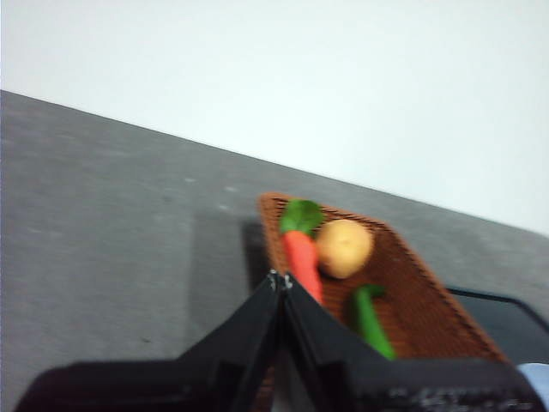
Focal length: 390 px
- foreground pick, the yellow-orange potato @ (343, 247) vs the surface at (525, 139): The yellow-orange potato @ (343, 247).
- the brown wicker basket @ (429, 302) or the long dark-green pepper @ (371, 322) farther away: The brown wicker basket.
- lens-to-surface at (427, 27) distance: 0.732 m.
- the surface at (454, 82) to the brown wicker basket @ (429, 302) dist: 0.565 m.
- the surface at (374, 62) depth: 0.742 m.
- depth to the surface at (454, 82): 0.796 m.
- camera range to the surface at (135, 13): 0.620 m.
